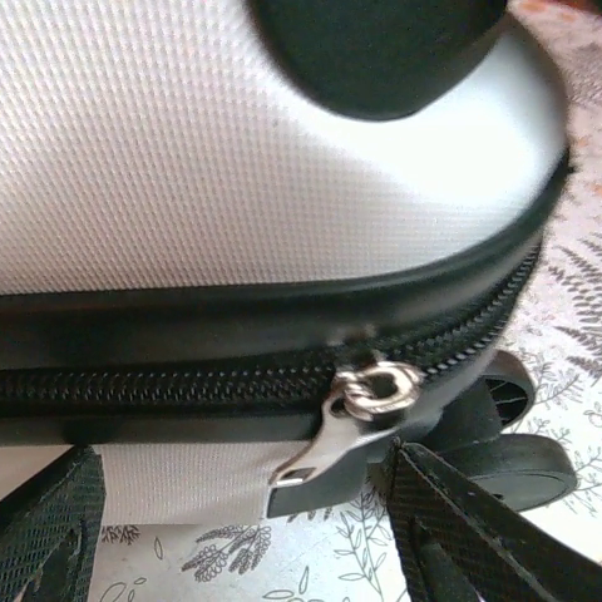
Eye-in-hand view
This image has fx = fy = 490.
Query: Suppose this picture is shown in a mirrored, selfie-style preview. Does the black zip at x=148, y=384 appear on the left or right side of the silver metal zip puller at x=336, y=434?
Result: right
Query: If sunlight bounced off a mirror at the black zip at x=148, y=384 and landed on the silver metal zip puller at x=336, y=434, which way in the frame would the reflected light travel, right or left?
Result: right
